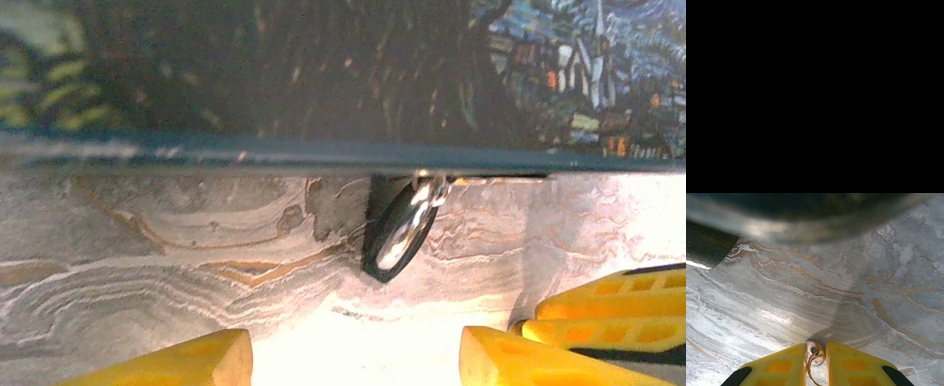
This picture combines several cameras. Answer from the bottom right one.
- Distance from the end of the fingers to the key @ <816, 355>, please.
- 10 mm.
